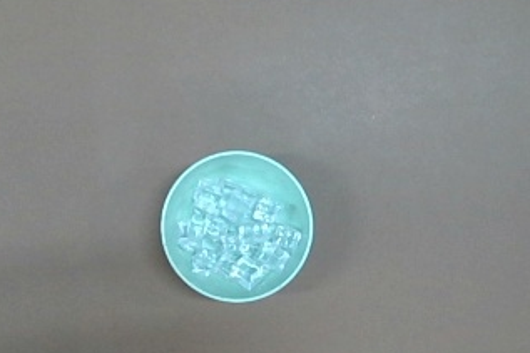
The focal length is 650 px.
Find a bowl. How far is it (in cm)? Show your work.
Pixel: (258, 181)
Opposite edges: (161, 226), (313, 226)
Size in pixels = 313 - 161 = 152 px
True size ≈ 13.6 cm
Distance from the camera = focal length × true size / size in pixels = 650 × 13.6 / 152 = 58.2 cm
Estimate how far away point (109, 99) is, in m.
0.609
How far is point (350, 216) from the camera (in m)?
0.618
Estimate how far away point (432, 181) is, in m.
0.616
